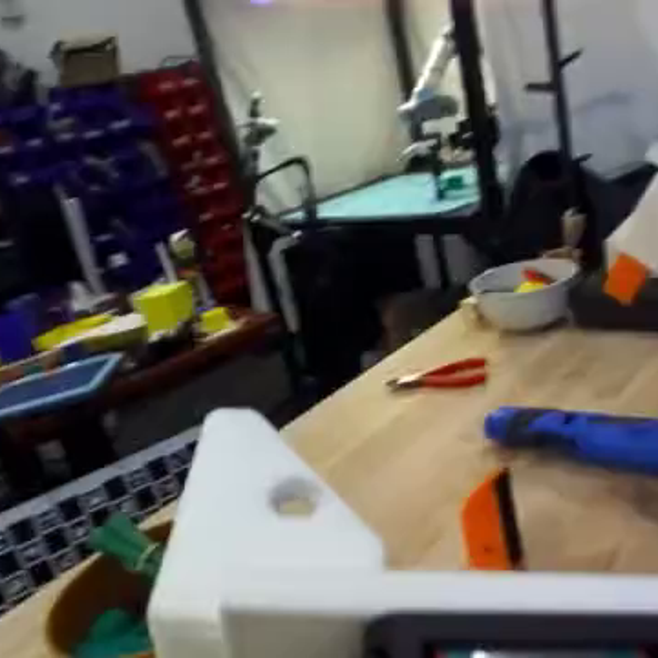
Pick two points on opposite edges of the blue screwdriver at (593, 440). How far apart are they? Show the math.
Real size ≈ 4.5 cm
Endpoints: (591, 464), (597, 413)
Size in the image = √((597 − 591)² + (464 − 413)²) = 51 px
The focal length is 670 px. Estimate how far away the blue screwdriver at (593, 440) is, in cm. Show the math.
Depth = focal length × real size / size in the image = 670 × 4.5 / 51 = 59.1 cm
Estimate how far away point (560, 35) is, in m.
1.724
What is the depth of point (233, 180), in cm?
388.6
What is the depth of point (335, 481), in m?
0.683
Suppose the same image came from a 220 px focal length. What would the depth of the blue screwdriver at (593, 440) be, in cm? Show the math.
Depth = focal length × real size / size in the image = 220 × 4.5 / 51 = 19.4 cm
